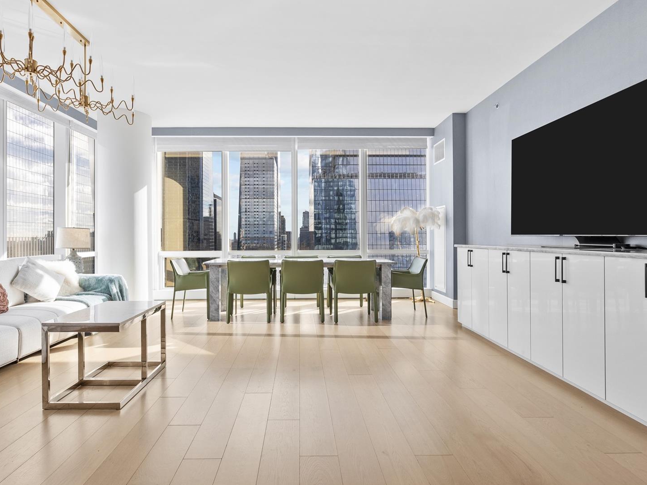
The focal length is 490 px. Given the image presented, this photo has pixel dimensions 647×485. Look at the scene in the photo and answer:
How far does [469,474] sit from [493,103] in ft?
15.9

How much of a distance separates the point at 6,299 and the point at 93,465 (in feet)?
8.79

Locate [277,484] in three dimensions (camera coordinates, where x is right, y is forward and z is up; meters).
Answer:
(-0.19, 2.04, -1.00)

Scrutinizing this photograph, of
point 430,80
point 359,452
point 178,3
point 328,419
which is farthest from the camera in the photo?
point 430,80

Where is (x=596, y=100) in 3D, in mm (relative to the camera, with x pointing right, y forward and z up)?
(2129, 3888, 1114)

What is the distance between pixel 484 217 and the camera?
629cm

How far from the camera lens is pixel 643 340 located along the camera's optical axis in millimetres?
2665

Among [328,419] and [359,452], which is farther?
[328,419]

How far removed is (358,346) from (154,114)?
15.2 feet

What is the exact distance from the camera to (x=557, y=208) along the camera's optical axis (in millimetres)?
4100

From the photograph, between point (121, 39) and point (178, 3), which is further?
point (121, 39)

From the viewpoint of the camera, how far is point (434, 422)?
9.04 ft

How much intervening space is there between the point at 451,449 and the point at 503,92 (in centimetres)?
445

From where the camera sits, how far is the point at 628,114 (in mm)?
3219

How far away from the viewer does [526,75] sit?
5.04 metres

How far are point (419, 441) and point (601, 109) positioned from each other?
2646 millimetres

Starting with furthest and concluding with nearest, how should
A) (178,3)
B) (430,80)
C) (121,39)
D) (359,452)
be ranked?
1. (430,80)
2. (121,39)
3. (178,3)
4. (359,452)

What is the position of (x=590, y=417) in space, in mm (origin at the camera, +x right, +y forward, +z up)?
(1515, 2889, -994)

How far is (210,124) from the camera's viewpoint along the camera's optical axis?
774cm

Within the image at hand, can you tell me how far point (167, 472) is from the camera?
2137 mm

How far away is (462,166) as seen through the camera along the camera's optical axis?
7059mm

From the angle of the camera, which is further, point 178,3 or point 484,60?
point 484,60

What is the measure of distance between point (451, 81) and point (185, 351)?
4027 mm
